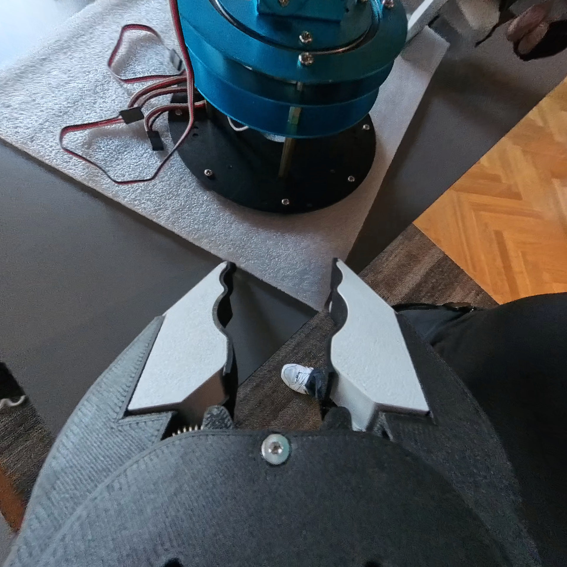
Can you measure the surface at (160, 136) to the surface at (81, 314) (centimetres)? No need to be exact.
13

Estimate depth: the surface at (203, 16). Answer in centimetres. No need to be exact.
10

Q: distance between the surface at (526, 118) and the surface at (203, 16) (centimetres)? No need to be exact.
309

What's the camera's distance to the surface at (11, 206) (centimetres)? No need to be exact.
15

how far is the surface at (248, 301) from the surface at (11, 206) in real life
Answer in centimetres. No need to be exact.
16

